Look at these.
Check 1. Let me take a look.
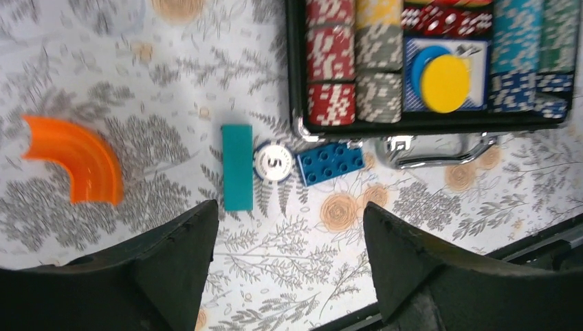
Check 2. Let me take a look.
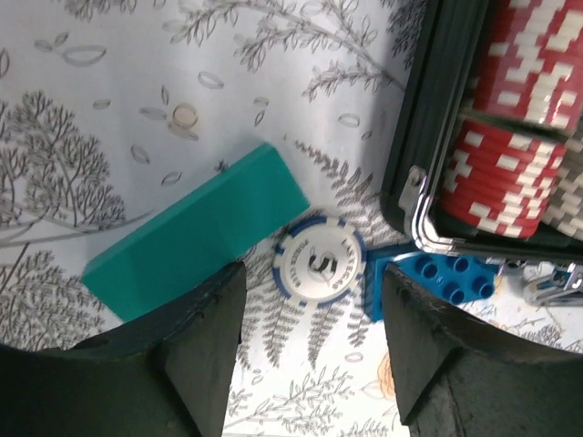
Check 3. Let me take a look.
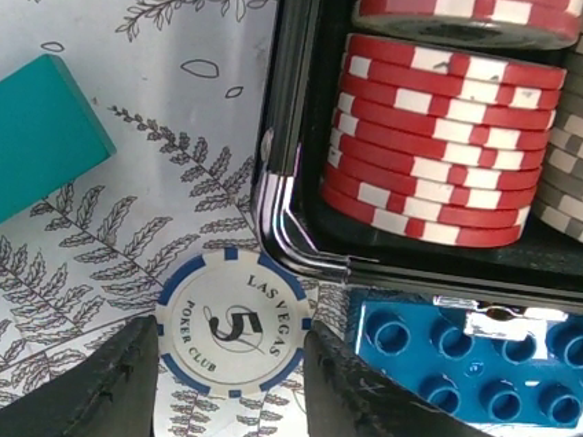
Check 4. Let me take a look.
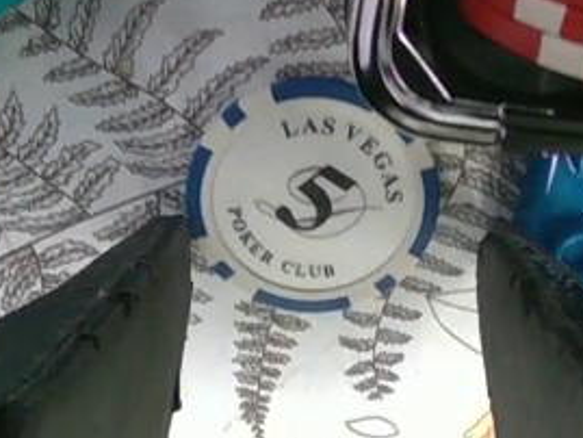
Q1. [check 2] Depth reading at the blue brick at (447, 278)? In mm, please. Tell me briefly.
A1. Maybe 170 millimetres.

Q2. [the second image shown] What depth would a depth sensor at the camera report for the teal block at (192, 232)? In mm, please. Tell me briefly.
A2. 133 millimetres.

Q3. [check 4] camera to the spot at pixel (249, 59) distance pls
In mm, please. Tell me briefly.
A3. Somewhere near 140 millimetres.

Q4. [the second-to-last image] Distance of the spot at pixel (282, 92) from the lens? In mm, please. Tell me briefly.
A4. Maybe 108 millimetres.

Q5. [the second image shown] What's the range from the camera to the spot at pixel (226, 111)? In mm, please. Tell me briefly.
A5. It's 134 millimetres away.

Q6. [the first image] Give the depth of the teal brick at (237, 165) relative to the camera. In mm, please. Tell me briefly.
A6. Its depth is about 256 millimetres.

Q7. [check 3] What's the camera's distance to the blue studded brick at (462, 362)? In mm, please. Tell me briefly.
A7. Its depth is about 150 millimetres.

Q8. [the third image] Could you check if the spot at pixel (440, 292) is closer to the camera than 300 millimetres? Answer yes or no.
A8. Yes

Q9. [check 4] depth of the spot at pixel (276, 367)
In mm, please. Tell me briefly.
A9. 165 millimetres or so.

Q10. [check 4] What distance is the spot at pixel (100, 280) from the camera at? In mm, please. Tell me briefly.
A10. It's roughly 114 millimetres from the lens.

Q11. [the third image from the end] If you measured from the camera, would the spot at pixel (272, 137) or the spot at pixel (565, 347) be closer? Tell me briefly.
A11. That would be the spot at pixel (272, 137).

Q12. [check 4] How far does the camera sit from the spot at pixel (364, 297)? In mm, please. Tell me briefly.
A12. The depth is 158 millimetres.

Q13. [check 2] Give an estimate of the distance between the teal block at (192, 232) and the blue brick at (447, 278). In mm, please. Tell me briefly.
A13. It's about 111 millimetres.

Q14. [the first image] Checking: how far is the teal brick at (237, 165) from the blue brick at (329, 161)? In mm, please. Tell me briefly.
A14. The distance is about 85 millimetres.

